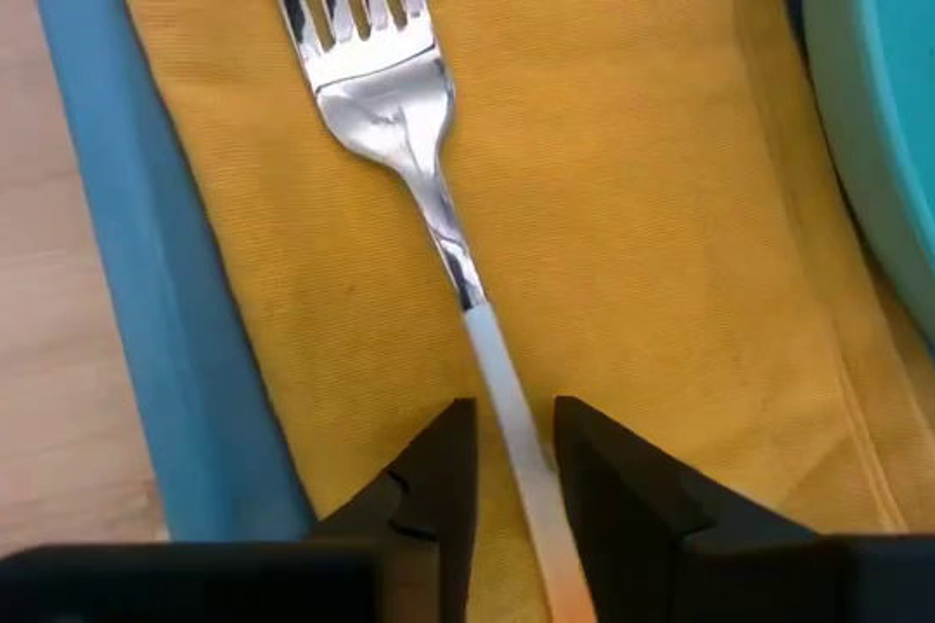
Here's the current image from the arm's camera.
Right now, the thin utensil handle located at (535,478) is 13 millimeters from the gripper tips.
